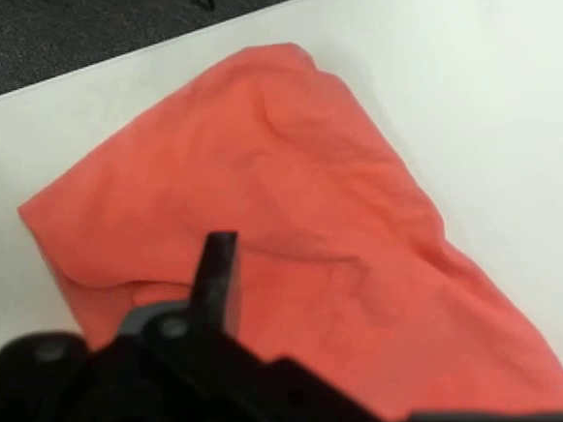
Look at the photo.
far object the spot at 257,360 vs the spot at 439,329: the spot at 439,329
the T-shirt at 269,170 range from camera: 509 millimeters
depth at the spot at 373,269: 540 millimeters
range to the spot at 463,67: 524 millimeters
